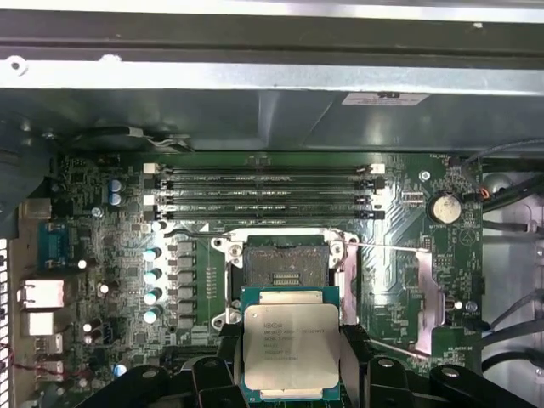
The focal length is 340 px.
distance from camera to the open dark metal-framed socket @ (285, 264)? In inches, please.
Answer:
9.2 inches.
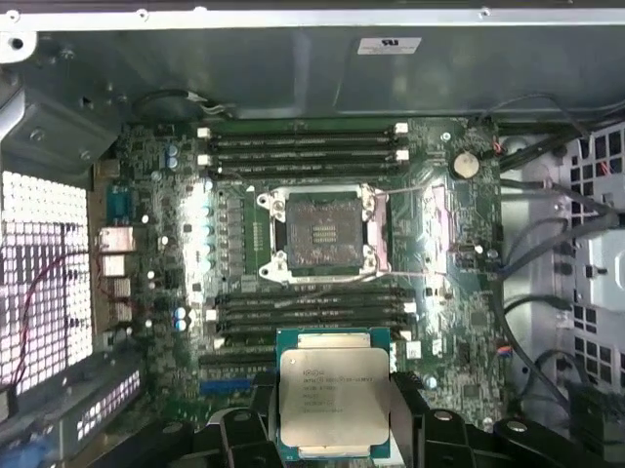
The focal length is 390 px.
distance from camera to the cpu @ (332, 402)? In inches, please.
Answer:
5.7 inches.
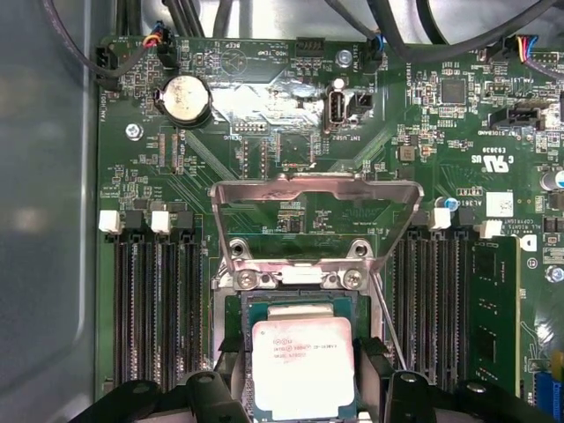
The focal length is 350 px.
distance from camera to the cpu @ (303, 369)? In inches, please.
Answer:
5.8 inches.
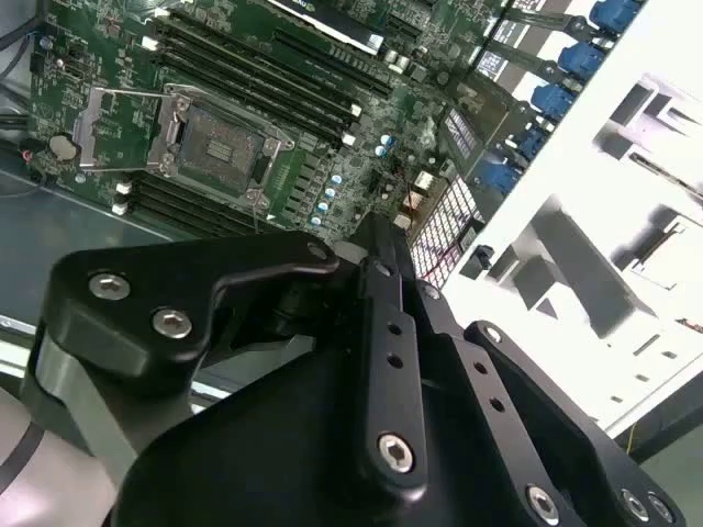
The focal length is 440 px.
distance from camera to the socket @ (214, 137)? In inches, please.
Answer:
13.2 inches.
